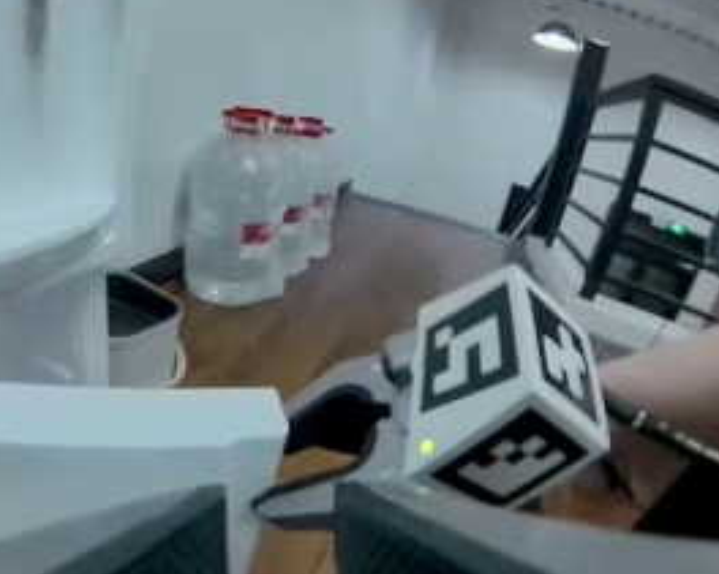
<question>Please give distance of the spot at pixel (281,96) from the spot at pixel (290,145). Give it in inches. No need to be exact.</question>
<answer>around 17 inches</answer>
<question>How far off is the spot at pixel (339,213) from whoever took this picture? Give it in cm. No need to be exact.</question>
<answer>around 214 centimetres</answer>
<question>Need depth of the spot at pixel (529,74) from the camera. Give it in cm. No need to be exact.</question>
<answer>around 410 centimetres</answer>
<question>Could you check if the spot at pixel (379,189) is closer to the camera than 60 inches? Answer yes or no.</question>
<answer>no</answer>
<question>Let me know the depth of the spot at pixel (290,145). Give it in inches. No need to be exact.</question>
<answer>around 43 inches</answer>
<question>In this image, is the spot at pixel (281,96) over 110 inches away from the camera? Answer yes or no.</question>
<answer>no</answer>
